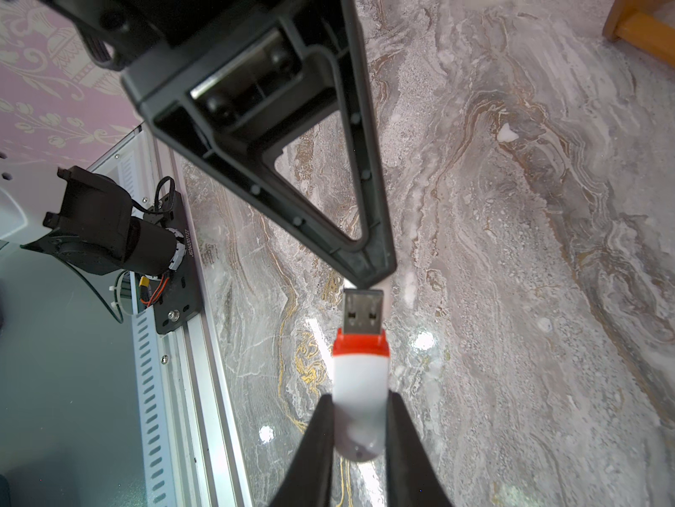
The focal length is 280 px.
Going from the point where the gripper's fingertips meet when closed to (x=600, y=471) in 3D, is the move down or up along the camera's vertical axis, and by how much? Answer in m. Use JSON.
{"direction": "down", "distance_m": 0.093}

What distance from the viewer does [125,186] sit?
527 mm

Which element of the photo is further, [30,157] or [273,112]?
[30,157]

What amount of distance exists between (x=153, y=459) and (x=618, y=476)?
437mm

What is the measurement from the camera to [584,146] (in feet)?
0.80

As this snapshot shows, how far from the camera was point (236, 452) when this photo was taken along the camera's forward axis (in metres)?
0.30

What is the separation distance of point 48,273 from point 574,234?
30.69 inches

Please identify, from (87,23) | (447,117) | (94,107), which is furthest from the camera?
(94,107)

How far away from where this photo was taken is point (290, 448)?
283mm

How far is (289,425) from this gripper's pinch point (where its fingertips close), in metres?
0.23

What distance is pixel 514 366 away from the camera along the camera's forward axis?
0.22 meters

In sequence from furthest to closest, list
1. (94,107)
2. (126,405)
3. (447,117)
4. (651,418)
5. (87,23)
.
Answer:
(94,107) → (126,405) → (447,117) → (651,418) → (87,23)

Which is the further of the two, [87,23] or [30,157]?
[30,157]

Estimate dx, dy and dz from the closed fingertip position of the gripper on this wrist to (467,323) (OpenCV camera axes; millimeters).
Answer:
(109, 8, 151)

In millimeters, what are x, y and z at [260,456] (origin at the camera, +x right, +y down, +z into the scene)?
(-75, 188, 293)

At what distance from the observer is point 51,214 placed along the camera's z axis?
0.908 feet

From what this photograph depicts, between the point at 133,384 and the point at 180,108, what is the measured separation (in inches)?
16.67

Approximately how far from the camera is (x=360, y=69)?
0.252ft

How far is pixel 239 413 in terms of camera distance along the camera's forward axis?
0.32 metres

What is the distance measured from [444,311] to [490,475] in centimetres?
11.9

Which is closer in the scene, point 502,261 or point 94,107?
point 502,261

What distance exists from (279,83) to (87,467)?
506 mm

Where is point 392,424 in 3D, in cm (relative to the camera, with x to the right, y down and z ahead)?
(1.5, 4.3, 7.7)

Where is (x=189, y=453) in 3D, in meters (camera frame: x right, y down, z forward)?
(-0.160, 0.203, 0.325)

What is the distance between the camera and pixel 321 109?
0.10 meters

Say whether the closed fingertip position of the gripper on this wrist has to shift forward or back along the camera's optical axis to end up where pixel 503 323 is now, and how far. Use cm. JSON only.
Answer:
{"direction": "forward", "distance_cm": 13.9}

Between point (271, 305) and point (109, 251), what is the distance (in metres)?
0.18
